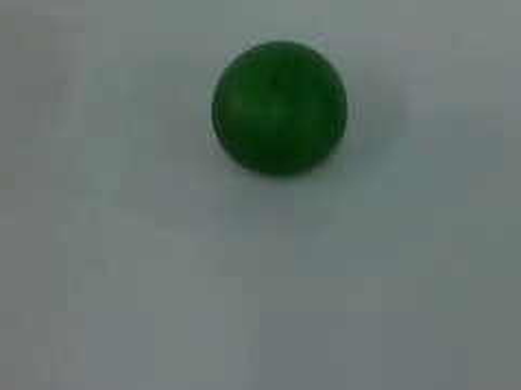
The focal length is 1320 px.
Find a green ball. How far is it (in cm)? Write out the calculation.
Position in the image: (277, 99)
Edge pixels: (212, 108), (345, 108)
Apparent size = 345 - 212 = 133 px
True size ≈ 4.3 cm
Distance from the camera = focal length × true size / apparent size = 1320 × 4.3 / 133 = 42.7 cm
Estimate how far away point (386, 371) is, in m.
0.417
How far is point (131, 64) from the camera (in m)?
0.471
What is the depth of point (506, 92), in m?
0.461
